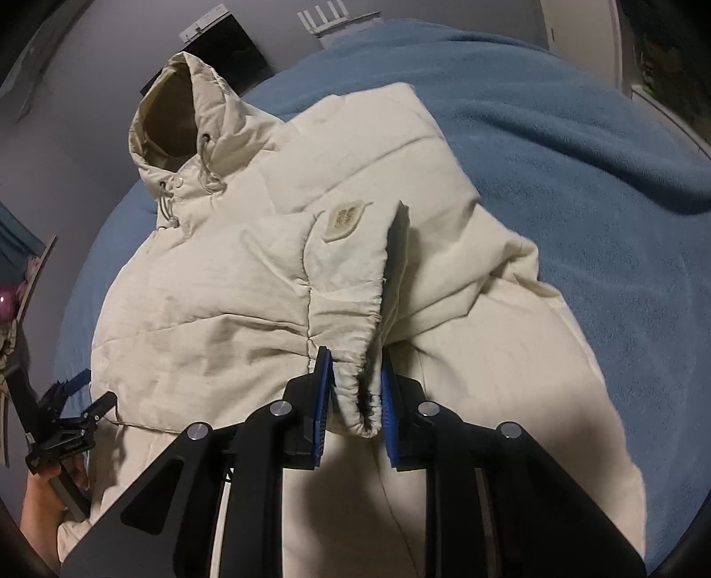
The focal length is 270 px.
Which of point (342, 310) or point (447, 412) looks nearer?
point (447, 412)

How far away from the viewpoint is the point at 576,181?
14.3 cm

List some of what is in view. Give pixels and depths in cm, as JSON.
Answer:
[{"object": "cream jacket", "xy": [213, 285], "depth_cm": 16.4}]

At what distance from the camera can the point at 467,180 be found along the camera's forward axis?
6.12 inches

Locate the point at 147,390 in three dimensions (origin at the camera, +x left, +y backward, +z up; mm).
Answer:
(182, -178, -88)

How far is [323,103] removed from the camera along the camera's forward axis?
0.902 feet

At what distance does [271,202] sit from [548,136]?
25.2 cm

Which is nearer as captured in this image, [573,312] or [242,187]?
[573,312]

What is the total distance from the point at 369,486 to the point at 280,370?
0.082 metres

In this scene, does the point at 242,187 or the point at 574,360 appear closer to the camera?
the point at 574,360

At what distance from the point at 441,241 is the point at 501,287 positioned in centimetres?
4.4

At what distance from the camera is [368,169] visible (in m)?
0.184

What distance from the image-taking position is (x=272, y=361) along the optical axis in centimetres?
15.2

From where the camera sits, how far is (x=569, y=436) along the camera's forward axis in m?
0.085

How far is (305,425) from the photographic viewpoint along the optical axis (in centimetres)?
7.3

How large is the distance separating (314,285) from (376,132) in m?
0.152

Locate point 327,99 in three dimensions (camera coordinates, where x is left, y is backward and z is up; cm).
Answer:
(3.3, -27.8, 23.7)

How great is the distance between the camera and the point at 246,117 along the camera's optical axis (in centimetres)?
29.4
